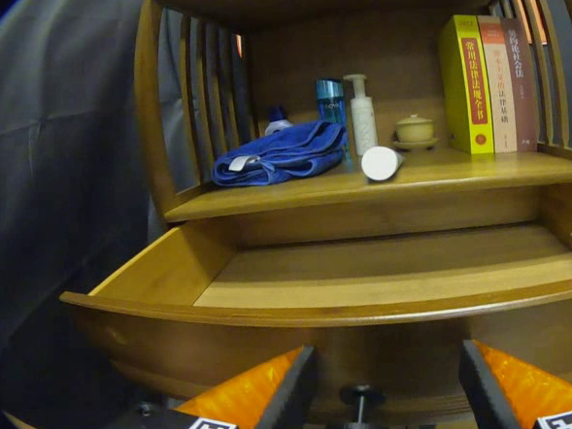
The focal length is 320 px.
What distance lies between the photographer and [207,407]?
0.307ft

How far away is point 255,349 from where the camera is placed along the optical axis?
16.2 cm

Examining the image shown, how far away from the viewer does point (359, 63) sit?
558 mm

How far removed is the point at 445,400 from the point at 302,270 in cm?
28.7

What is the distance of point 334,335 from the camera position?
0.143 meters

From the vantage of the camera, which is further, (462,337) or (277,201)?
(277,201)

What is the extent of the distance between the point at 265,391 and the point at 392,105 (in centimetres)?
60.3

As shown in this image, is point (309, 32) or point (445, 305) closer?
point (445, 305)

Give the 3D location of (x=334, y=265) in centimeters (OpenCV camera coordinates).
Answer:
(6.1, 7.5, 40.2)

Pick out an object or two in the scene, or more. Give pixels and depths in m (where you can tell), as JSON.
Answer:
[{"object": "blue cloth", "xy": [280, 153], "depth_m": 0.424}, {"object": "small dark knob", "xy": [362, 398]}, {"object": "little lidded cup", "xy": [416, 130], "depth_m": 0.505}, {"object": "countertop", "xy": [477, 175], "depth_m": 0.273}, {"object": "white pump bottle", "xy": [362, 115], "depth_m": 0.560}, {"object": "drawer", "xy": [398, 321], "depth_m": 0.129}]

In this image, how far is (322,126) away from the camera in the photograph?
486 mm

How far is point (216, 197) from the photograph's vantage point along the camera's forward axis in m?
0.425

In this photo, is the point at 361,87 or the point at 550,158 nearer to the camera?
the point at 550,158

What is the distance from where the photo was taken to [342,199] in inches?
12.21

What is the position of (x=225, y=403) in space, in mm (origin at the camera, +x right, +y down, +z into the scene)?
(-29, 78, 98)

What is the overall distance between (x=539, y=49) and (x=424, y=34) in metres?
0.255

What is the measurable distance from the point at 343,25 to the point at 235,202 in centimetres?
48.1

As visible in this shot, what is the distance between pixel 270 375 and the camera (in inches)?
4.83
